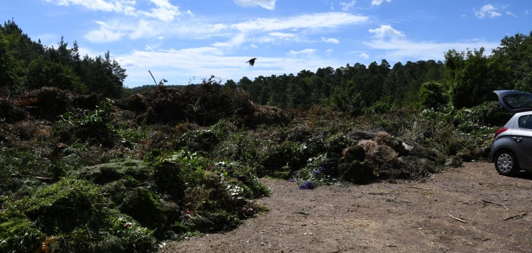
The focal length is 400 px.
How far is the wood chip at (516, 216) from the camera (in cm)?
592.6
